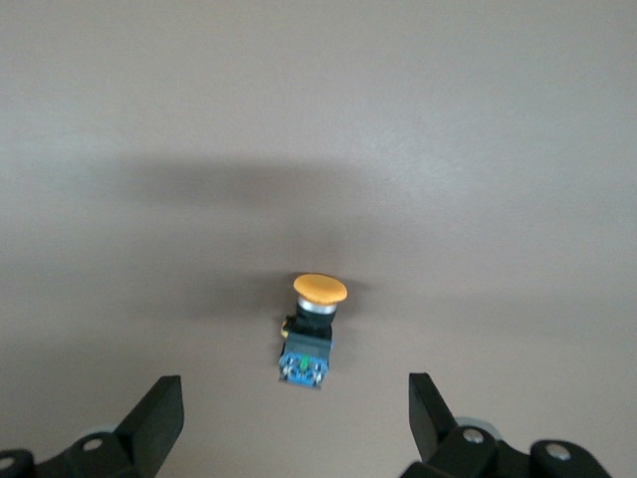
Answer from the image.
* **button (x, y):** x=311, y=334
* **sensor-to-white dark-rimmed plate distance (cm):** not found
* **the spot at pixel x=494, y=54 observed depth (cm):** 25.7
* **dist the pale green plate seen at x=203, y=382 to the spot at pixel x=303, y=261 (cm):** not in frame
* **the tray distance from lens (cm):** no tray in this image
